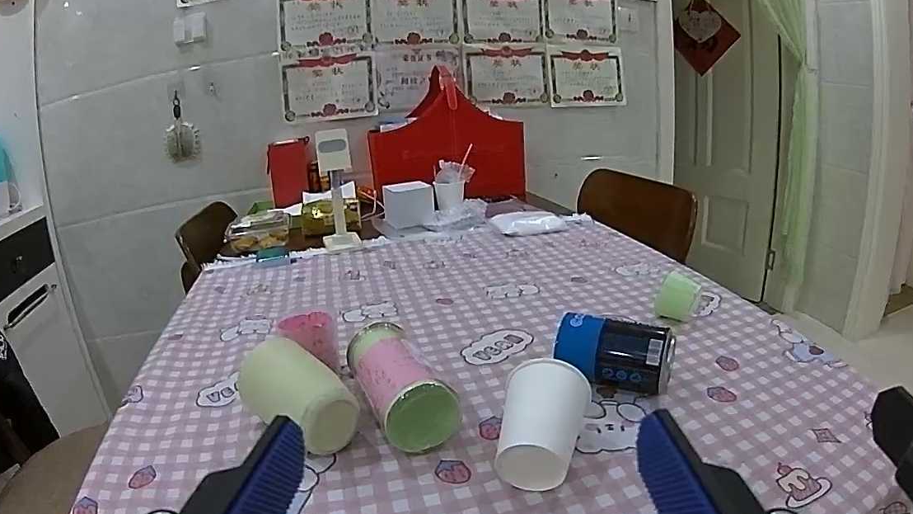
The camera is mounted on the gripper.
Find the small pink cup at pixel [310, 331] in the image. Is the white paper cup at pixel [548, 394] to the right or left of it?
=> right
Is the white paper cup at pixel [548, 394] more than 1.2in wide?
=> yes
